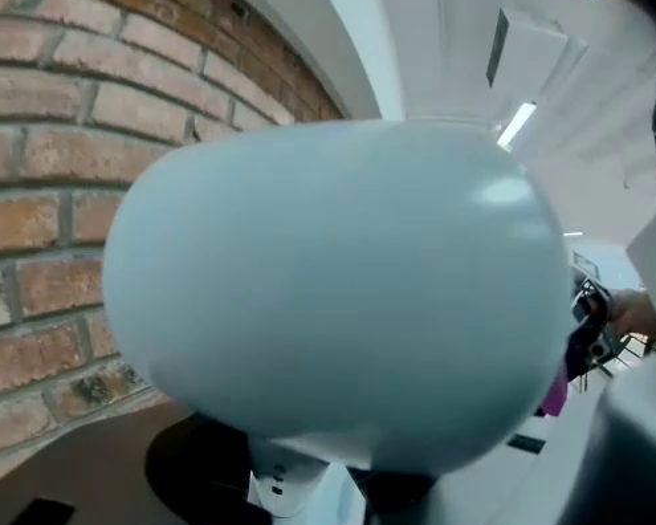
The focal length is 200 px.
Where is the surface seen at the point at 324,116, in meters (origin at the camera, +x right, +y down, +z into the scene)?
(0.002, -0.433, 0.538)

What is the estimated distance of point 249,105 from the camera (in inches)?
10.99

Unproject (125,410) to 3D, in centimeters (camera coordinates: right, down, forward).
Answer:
(-22.6, 16.6, 11.9)

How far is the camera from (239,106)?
260 millimetres

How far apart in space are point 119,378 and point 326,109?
0.76 metres

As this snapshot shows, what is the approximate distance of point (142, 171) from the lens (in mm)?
149

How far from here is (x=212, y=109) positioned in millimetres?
218

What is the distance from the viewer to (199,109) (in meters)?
0.20

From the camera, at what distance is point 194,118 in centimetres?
19.5

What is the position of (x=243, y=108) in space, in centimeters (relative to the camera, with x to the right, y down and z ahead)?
(-12.5, -25.5, 26.8)

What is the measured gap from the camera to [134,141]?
0.13 meters

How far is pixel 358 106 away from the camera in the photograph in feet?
1.79

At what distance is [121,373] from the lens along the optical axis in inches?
4.92
